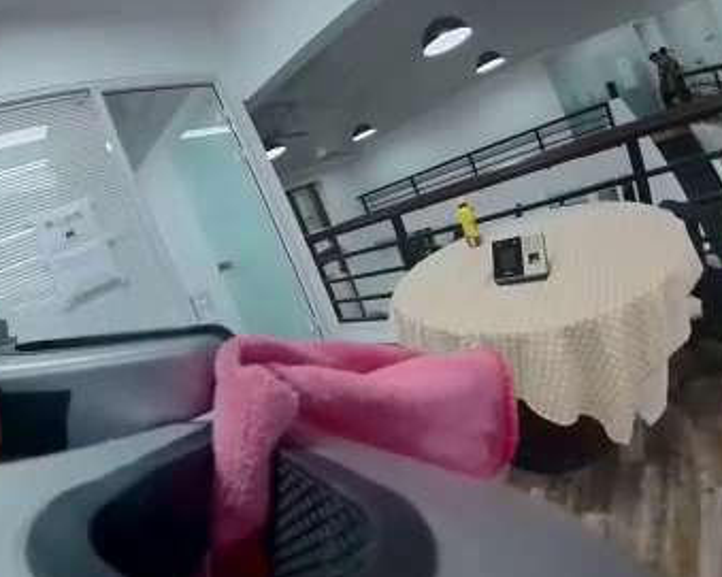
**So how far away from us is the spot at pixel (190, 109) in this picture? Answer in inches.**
around 87.6 in

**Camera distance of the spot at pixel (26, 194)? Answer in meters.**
around 1.018 m

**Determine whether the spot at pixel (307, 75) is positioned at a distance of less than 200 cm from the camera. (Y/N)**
N

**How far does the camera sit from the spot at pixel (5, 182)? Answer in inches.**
around 36.2 in

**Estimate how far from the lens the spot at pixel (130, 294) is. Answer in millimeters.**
around 1491 mm

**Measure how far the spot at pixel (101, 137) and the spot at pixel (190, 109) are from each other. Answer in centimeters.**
around 106.4 cm

